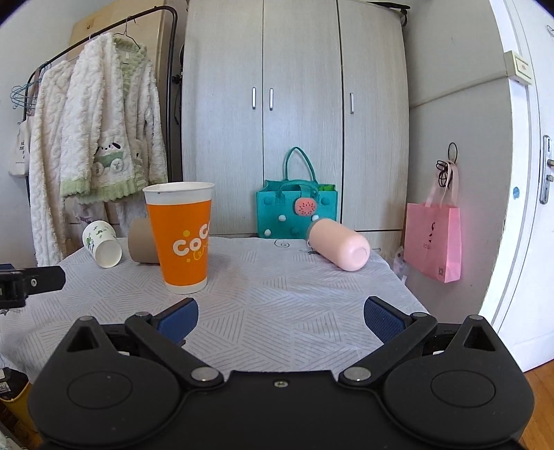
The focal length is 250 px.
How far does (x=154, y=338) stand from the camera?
0.069 metres

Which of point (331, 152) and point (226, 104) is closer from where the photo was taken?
point (226, 104)

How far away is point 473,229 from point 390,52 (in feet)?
3.007

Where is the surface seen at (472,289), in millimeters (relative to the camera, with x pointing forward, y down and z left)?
(669, 160, -639)

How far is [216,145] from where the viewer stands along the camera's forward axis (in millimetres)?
1012

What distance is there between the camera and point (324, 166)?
42.42 inches

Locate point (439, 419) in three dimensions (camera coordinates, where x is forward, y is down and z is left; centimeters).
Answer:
(3.4, 3.5, -3.2)

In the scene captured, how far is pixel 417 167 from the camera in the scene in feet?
3.508

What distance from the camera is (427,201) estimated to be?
0.883m

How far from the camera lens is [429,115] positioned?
35.47 inches

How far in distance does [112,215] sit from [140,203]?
1.126 ft

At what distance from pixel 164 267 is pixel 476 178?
0.899m

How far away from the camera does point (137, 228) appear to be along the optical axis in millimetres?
357

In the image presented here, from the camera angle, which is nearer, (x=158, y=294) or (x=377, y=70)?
(x=158, y=294)

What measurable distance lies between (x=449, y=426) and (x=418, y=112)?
4.303 feet

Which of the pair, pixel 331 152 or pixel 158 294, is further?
pixel 331 152

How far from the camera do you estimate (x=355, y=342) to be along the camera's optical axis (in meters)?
0.231

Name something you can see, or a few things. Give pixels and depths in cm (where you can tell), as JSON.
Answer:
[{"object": "wardrobe", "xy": [293, 104], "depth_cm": 98.3}, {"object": "pink bag", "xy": [433, 238], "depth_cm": 82.7}, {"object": "teal bag", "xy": [296, 210], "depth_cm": 90.7}, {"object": "door", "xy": [528, 259]}]
